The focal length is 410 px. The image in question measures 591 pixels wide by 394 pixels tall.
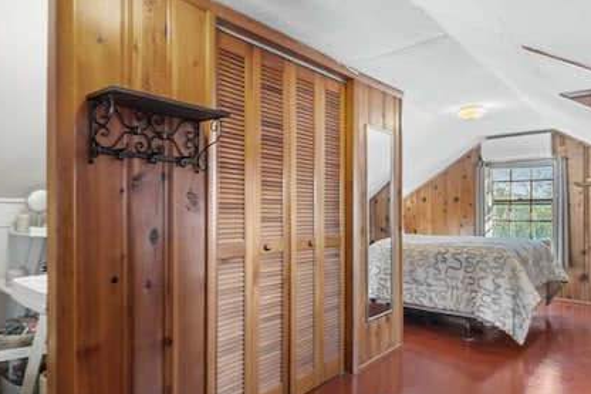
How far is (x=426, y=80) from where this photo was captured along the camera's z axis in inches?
131

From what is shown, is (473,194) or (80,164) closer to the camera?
(80,164)

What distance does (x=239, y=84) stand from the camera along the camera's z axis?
2164 mm

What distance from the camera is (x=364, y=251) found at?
3.03m

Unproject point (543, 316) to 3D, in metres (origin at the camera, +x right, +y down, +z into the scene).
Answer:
(2.79, 1.35, 4.77)

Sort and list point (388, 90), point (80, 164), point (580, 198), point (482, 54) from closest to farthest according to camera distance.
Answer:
point (80, 164) < point (482, 54) < point (388, 90) < point (580, 198)

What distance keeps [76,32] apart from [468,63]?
2.54 m

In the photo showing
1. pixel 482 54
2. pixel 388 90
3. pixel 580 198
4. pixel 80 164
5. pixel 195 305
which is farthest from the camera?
pixel 580 198

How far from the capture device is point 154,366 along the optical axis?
1.67 metres

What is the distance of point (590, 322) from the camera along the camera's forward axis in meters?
4.52

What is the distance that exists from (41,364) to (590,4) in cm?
312

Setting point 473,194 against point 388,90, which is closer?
point 388,90

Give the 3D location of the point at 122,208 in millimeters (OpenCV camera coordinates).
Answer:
(-675, 45, 1587)

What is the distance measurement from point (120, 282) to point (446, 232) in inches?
224

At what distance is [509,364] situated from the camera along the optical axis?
10.6 feet

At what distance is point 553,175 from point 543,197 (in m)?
0.31

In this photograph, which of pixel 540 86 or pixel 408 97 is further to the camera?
pixel 408 97

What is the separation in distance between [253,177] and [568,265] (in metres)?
5.05

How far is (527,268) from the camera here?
154 inches

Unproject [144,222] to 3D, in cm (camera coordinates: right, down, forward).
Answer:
(-62, 11, 166)

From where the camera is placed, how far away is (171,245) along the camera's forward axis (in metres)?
1.75

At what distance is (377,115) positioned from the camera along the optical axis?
3.22 m

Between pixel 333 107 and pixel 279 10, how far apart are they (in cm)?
91
